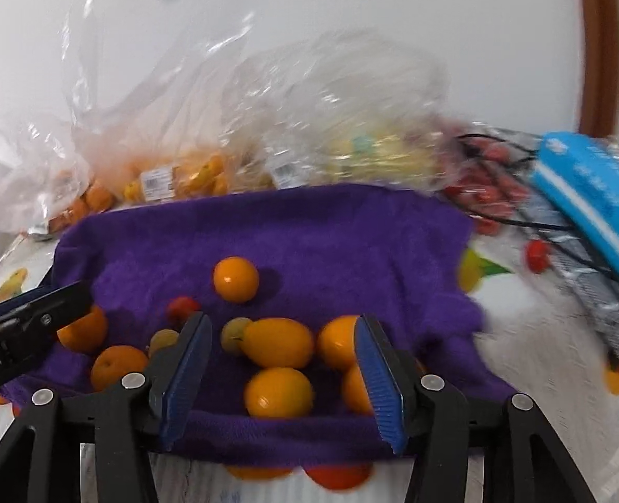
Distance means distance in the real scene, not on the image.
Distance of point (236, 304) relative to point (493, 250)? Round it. approximately 0.21 metres
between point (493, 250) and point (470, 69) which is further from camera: point (470, 69)
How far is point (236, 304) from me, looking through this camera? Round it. approximately 0.23 metres
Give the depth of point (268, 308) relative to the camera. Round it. approximately 0.22 metres
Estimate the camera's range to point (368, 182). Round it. approximately 0.28 metres
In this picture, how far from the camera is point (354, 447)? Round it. approximately 0.13 metres
